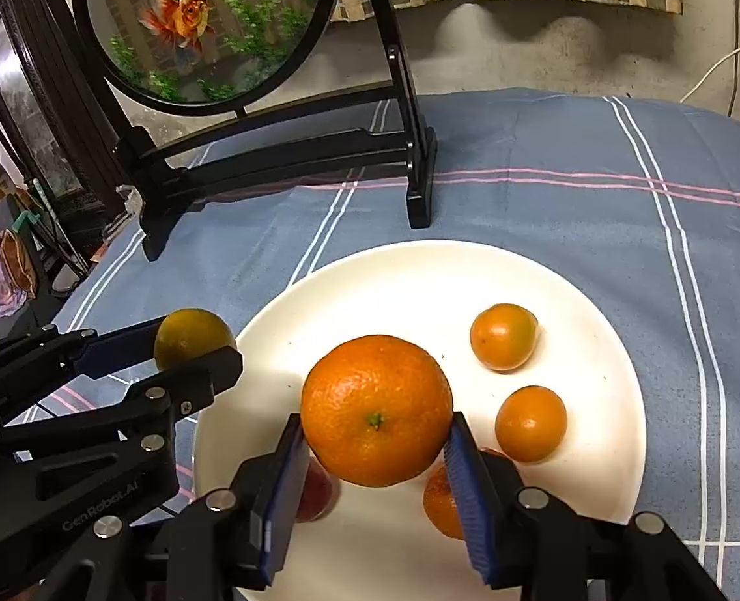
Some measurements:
The scene depth at the large orange at column 376, row 410 is 9.8 centimeters.
The segment joining the point at column 230, row 424 and the large orange at column 376, row 410 has a length of 17.3 centimeters.
The picture puts the point at column 262, row 184 at a depth of 47.1 centimeters.
Looking through the camera, the point at column 103, row 140 is about 119.9 centimeters away.
The point at column 679, row 250 sits 23.0 centimeters from the camera.
Measured in 3D, the distance from the point at column 385, row 405 to the point at column 679, row 250 is 26.9 centimeters.
